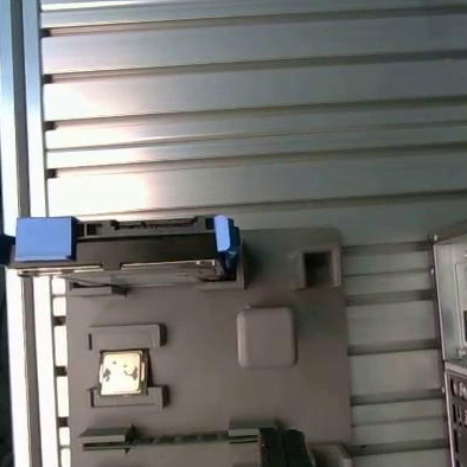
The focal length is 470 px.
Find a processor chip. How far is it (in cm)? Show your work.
Position in the image: (122, 368)
Edges: (100, 373), (145, 373)
Span in pixels = 145 − 100 = 45 px
Actual span ≈ 3.4 cm
Distance from the camera = focal length × actual span ÷ span in pixels = 470 × 3.4 ÷ 45 = 35.5 cm
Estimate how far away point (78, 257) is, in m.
0.222
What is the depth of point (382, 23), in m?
0.391
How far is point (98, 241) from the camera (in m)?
0.221
